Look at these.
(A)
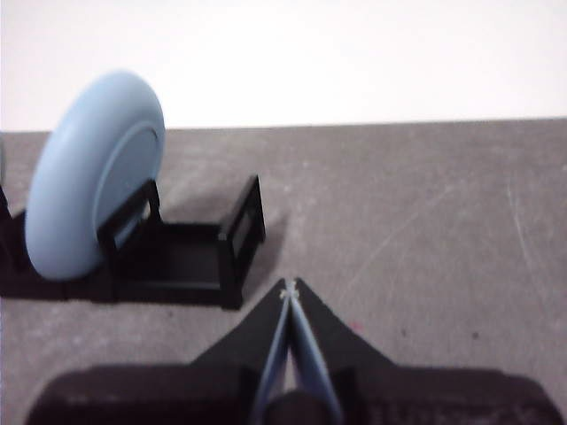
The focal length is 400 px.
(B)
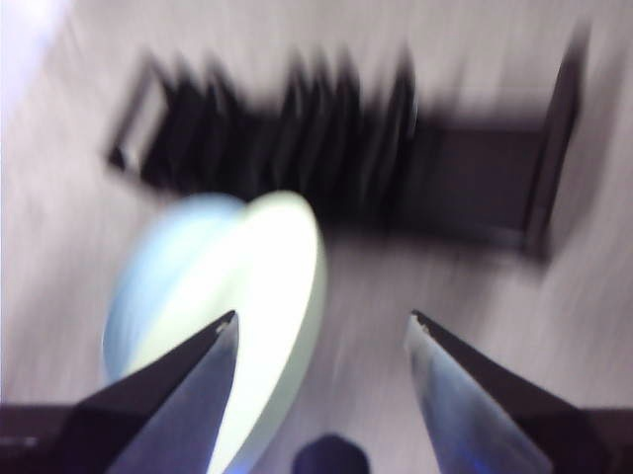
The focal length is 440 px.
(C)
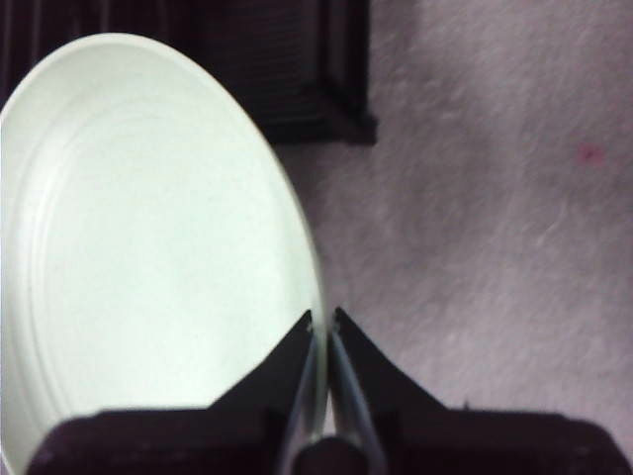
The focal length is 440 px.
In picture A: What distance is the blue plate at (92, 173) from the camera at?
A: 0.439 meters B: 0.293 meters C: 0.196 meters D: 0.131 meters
B
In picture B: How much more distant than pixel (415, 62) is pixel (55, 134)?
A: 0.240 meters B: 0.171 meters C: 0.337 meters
A
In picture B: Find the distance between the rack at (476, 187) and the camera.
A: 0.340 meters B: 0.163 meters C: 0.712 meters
A
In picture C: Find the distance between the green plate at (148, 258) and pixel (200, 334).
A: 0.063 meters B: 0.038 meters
B
